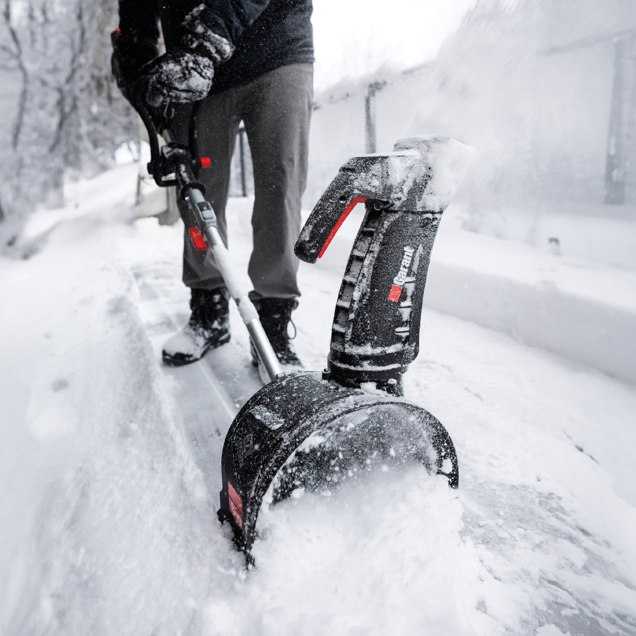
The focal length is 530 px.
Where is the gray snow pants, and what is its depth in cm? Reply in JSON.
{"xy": [271, 174], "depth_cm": 152.6}
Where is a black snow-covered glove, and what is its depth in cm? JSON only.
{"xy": [187, 64], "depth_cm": 125.3}
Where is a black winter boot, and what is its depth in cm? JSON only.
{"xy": [200, 328], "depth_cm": 180.0}
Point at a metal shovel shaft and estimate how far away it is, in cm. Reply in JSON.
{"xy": [233, 281], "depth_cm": 122.5}
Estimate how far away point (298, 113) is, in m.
1.509
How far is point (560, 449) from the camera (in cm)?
126.1
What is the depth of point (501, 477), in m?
1.174
